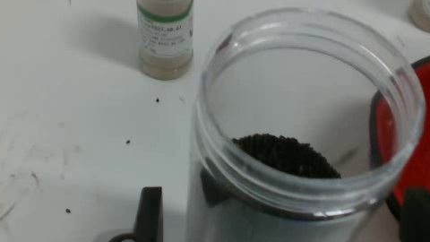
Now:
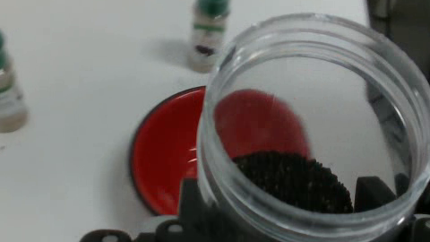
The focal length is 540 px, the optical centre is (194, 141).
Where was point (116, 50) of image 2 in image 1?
out of view
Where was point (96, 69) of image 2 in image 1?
[281, 9]
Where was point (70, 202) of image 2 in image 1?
hidden
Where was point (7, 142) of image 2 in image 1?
[163, 94]
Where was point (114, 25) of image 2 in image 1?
out of view
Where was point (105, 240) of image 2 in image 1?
on the gripper
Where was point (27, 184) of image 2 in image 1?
[189, 156]
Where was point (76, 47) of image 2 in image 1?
out of view
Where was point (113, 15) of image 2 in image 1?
out of view
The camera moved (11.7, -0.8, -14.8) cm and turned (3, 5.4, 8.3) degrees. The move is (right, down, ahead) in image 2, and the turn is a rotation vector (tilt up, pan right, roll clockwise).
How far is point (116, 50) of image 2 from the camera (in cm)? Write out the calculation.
Match in image 1: out of view, so can't triangulate
Estimated depth ≈ 58.6 cm
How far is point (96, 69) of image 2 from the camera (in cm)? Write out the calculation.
Match in image 1: (281, 9)
Lens distortion: small
Corrected for the turn = (281, 9) rotated by (-3, -5.4, -8.3) degrees = (211, 32)
Disparity in x = 211 - 96 = 115 px
Pixels from centre = 211 - 194 = 17 px
Depth = (focal length * move right - pixels from centre * move ahead) / disparity = (540 * 11.7 - 17 * (-14.8)) / 115 = (6318 - (-251.6)) / 115 = 6569.6 / 115 = 57.1 cm
